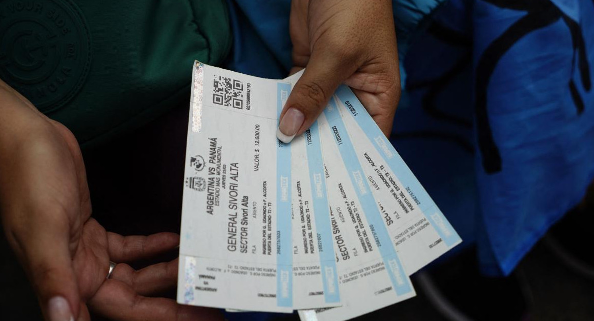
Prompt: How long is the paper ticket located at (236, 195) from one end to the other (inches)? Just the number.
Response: 5.7

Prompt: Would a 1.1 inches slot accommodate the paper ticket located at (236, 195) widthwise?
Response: no

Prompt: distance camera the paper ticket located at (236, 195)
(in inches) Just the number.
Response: 15.3

